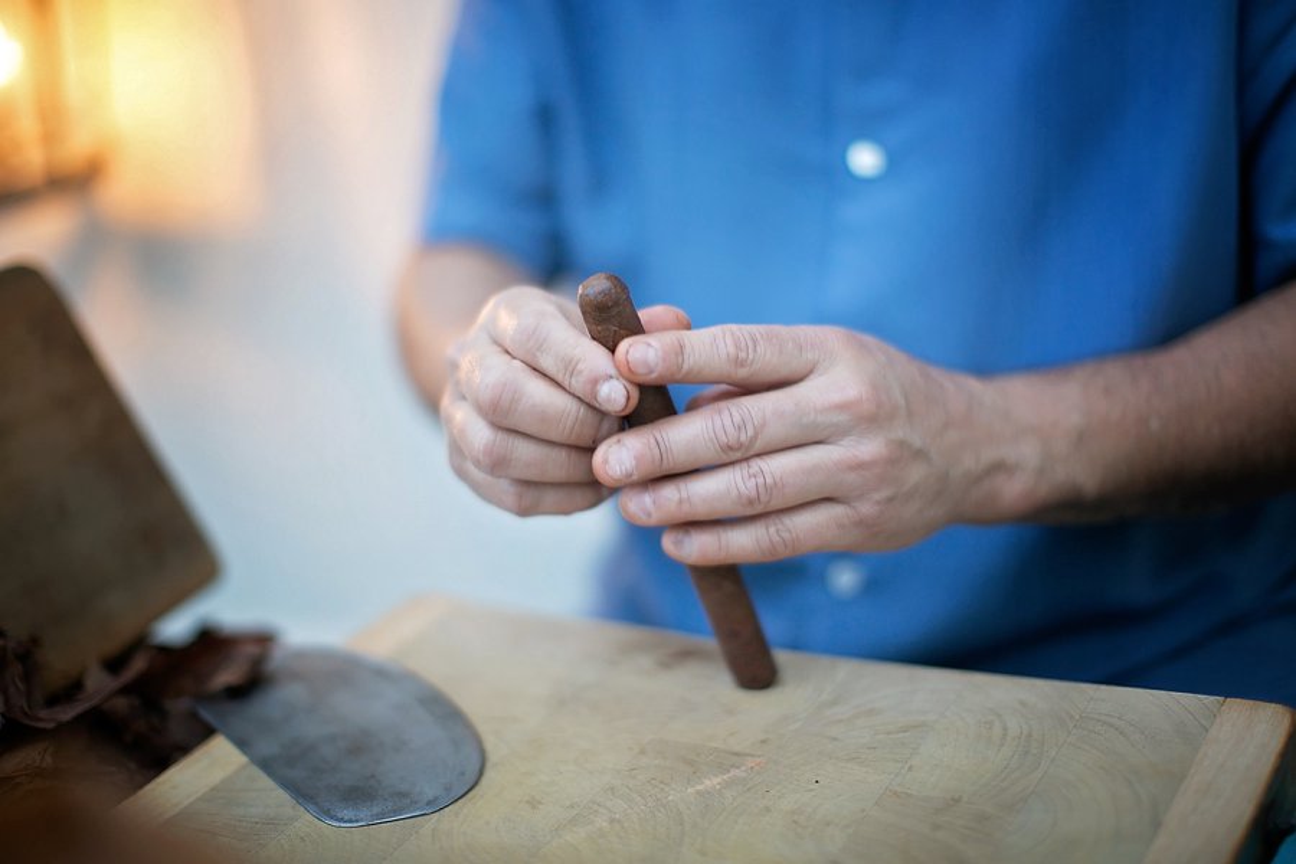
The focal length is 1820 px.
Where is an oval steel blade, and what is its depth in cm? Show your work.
Position in the image: (353, 736)
Edge pixels: (203, 699), (480, 771)
Size in the image = √((480 − 203)² + (771 − 699)²) = 286 px
Actual size ≈ 11.4 cm
Depth = focal length × actual size / size in the image = 1820 × 11.4 / 286 = 72.5 cm
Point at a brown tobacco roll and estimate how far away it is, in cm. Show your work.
Position in the image: (707, 582)
Edge pixels: (595, 274), (762, 689)
Size in the image = √((762 − 595)² + (689 − 274)²) = 447 px
Actual size ≈ 18.1 cm
Depth = focal length × actual size / size in the image = 1820 × 18.1 / 447 = 73.7 cm
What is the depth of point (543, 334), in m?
0.69
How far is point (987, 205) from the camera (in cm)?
85.0
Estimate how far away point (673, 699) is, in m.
0.74
